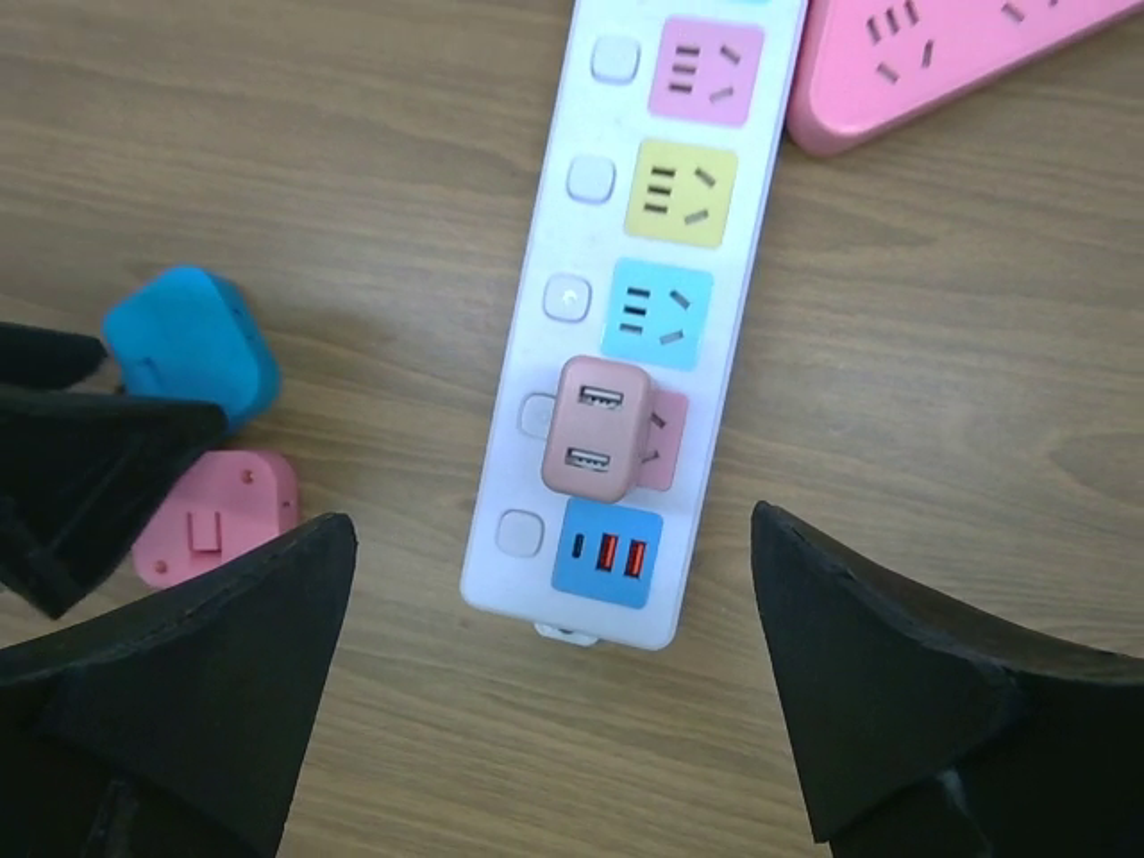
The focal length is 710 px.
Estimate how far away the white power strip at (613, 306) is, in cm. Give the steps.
True span ≈ 7.7 cm
Edges: (518, 287), (737, 332)
Apparent span = √((737 - 518)² + (332 - 287)²) = 224 px
Depth = focal length × true span / apparent span = 710 × 7.7 / 224 = 24.4 cm
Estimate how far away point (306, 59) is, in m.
0.287
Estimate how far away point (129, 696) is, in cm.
7.6
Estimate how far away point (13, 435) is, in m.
0.190
